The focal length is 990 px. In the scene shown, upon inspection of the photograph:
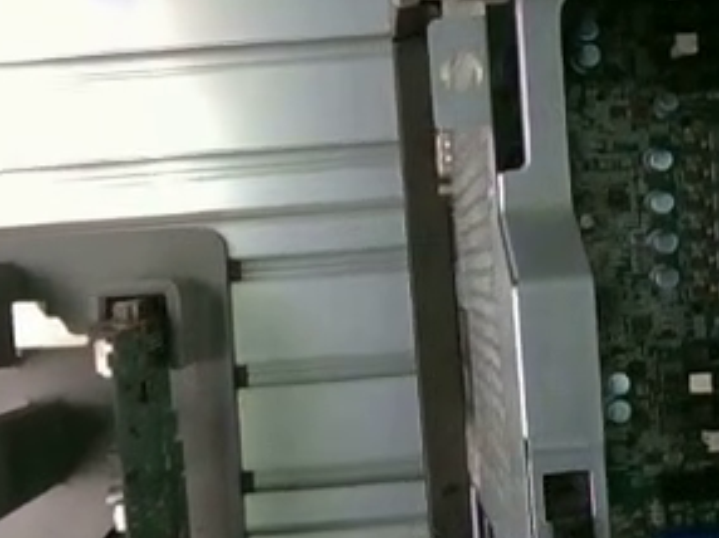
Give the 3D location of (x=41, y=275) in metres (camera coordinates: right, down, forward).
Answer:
(-0.117, 0.003, 0.370)

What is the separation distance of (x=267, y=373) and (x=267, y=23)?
12.9 cm

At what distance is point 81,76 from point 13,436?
136 millimetres

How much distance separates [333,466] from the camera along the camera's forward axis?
0.37 metres

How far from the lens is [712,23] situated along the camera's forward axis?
34.4 cm

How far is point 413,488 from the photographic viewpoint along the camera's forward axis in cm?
36.7

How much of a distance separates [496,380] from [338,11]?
183 mm

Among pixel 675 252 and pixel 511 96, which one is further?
pixel 675 252

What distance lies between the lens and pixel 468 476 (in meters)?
0.35

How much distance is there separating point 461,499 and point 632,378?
0.07 m

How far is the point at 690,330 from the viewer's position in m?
0.35

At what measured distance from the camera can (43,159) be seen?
0.38m

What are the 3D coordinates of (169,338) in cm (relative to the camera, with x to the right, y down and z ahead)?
(-6.2, 2.3, 32.9)

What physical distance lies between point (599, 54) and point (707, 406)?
127mm

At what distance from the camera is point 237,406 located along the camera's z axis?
1.214ft

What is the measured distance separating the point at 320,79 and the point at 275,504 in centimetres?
15.9

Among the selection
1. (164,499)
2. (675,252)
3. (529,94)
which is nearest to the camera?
(529,94)

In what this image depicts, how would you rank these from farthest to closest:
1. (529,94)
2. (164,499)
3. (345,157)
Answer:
(345,157) → (164,499) → (529,94)

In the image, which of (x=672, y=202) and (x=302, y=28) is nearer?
(x=672, y=202)

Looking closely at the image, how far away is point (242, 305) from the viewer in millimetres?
371

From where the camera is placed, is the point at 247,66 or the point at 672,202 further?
the point at 247,66

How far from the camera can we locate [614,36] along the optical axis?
348 millimetres

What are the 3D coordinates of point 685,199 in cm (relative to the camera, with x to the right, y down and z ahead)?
(11.5, -2.4, 34.7)
